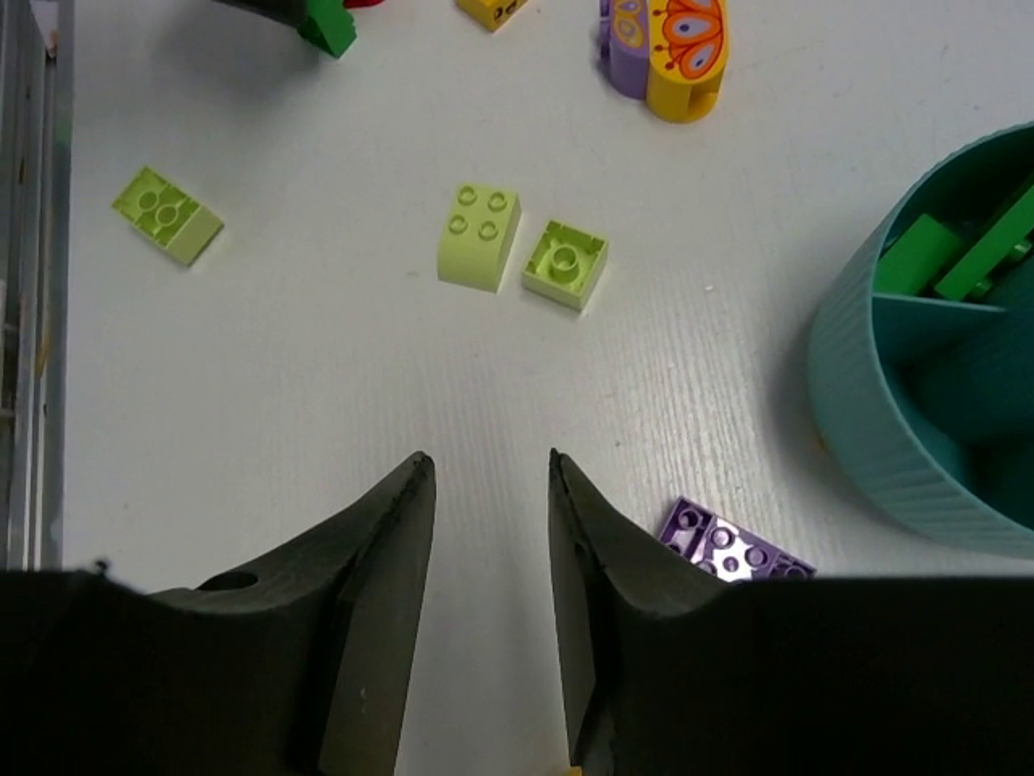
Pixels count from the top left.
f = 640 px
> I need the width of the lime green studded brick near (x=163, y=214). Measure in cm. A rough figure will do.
3 cm
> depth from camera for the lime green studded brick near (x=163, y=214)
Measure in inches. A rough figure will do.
13 in
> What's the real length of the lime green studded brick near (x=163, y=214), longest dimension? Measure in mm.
53 mm
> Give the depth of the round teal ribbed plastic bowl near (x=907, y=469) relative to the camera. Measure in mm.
210 mm
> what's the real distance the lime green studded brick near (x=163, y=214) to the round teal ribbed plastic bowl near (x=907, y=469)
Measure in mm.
370 mm
